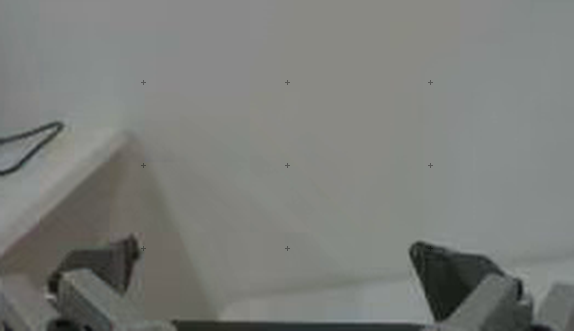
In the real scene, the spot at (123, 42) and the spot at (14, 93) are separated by 13.8 centimeters, point to point.
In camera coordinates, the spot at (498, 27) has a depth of 65.7 centimeters.
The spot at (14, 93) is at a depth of 74.9 centimeters.
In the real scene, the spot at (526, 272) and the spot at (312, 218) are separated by 20.8 centimeters, point to point.
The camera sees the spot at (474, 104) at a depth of 68.2 centimeters.
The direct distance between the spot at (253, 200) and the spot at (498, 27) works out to 29.3 centimeters.
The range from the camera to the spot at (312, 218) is 74.2 centimeters.
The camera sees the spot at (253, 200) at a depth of 74.6 centimeters.
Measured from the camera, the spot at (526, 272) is 69.6 centimeters away.
